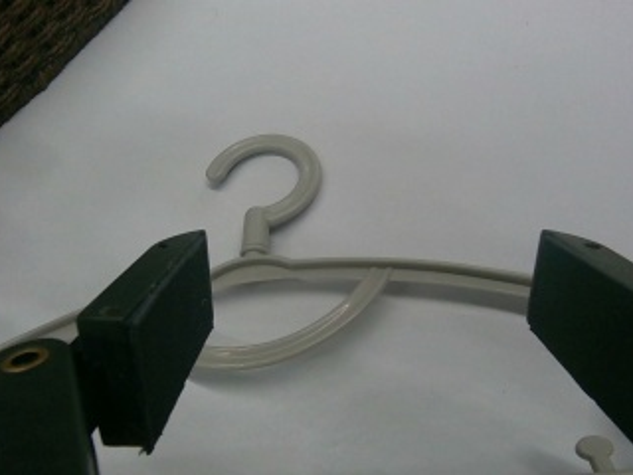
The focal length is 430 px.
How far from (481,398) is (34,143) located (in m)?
0.316

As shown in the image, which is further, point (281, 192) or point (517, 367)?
point (281, 192)

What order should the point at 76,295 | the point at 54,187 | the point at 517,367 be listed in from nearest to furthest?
the point at 517,367, the point at 76,295, the point at 54,187

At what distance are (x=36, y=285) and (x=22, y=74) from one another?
171 millimetres

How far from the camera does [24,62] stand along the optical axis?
310mm

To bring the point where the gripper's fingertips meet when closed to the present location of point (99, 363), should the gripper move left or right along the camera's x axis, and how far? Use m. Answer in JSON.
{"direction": "left", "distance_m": 0.046}

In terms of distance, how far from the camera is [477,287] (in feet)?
0.614

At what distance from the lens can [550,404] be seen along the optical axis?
6.28 inches

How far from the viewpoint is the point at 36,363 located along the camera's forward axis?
0.217ft

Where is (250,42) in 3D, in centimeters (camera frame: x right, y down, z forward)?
(-4.7, -13.8, 30.5)

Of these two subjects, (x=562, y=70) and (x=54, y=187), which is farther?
(x=54, y=187)

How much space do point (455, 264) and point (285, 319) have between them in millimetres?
81

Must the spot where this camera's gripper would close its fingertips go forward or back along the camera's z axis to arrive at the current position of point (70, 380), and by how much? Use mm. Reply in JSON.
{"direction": "back", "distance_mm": 50}

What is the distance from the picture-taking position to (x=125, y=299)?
72 mm

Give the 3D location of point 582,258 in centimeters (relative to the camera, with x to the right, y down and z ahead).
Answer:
(5.1, 0.4, 8.0)

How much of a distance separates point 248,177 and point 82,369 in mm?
184

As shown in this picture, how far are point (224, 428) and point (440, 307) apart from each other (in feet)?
0.344

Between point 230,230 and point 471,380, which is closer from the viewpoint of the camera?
point 471,380

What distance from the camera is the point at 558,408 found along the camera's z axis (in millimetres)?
158

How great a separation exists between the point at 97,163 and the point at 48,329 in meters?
0.108

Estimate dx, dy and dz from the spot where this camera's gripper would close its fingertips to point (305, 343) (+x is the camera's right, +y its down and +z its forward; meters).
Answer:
(-0.017, 0.039, 0.075)

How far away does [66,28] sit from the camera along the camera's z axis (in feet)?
1.072

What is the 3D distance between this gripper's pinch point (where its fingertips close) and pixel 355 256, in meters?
0.096

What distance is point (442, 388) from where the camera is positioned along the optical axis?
0.170m

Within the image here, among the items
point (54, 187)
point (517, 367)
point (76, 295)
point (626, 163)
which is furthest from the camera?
point (54, 187)

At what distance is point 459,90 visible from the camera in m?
0.244

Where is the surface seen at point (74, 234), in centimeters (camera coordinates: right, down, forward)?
(-13.9, -0.2, 25.1)
